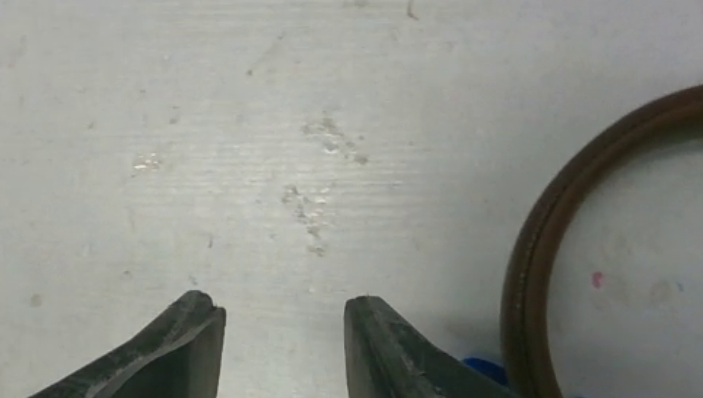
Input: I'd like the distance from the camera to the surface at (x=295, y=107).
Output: 24.6 cm.
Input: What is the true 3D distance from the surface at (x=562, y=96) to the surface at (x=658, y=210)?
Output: 5.1 cm.
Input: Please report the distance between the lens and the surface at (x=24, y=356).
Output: 25.4 cm.
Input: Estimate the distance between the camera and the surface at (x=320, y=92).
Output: 24.6 cm.
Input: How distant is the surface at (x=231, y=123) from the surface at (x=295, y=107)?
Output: 2.7 cm.
